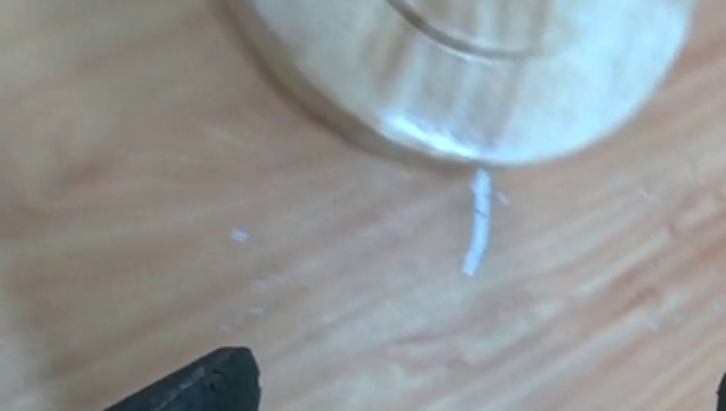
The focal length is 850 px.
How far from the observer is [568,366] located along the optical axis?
27.2 centimetres

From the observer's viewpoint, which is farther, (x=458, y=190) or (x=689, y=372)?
(x=689, y=372)

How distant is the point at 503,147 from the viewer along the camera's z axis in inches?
9.57

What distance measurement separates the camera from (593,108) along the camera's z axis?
9.90 inches

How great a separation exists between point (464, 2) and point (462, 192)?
5.8 cm

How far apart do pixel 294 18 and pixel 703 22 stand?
15.2cm

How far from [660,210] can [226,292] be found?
149mm

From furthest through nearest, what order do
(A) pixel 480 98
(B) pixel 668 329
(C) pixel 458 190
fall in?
(B) pixel 668 329
(C) pixel 458 190
(A) pixel 480 98

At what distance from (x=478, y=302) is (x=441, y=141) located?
0.06 meters

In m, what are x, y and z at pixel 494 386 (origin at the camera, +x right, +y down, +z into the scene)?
(0.042, 0.058, 0.263)

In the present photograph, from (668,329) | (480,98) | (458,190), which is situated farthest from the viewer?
(668,329)

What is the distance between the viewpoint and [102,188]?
23.2 centimetres

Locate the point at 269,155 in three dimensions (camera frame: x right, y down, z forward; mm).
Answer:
(-25, -13, 245)

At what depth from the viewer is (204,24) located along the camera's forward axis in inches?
9.49

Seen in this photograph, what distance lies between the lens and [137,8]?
236mm

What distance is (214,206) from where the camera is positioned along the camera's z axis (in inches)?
9.44

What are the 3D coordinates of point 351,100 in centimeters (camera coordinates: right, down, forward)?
(-0.2, -2.8, 23.2)

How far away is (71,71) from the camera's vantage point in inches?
9.09

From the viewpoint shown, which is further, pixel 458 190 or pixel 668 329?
pixel 668 329

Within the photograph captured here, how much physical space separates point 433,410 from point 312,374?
40 millimetres

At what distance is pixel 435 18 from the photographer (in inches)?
9.23

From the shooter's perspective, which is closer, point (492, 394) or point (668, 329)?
point (492, 394)

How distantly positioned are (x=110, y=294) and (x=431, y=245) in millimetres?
91
